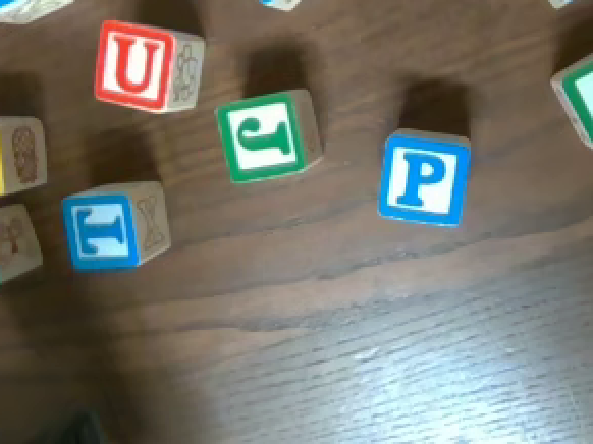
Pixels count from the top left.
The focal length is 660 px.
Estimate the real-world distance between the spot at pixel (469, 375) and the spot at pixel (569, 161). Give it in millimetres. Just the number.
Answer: 99
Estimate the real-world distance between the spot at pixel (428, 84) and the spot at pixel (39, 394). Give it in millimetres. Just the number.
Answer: 239
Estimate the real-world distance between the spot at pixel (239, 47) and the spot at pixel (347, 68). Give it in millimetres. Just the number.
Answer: 46
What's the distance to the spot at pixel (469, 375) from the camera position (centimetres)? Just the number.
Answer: 27.9
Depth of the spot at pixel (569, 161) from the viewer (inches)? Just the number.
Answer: 9.8
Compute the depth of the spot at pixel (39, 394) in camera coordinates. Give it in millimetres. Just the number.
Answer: 337
